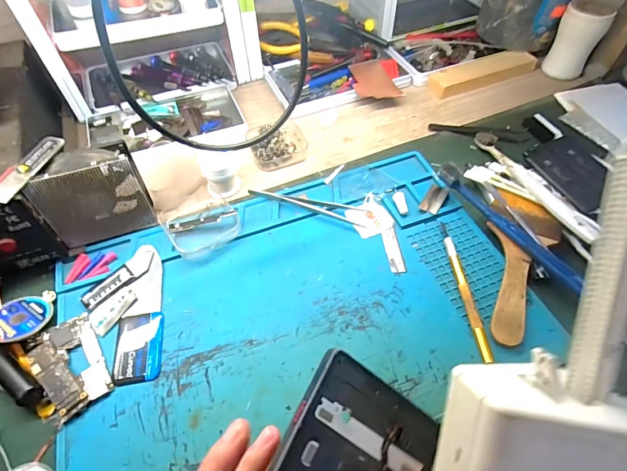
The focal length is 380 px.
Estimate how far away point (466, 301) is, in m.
0.324
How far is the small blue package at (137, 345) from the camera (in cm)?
29.8
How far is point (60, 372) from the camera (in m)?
0.284
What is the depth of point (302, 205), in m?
0.377
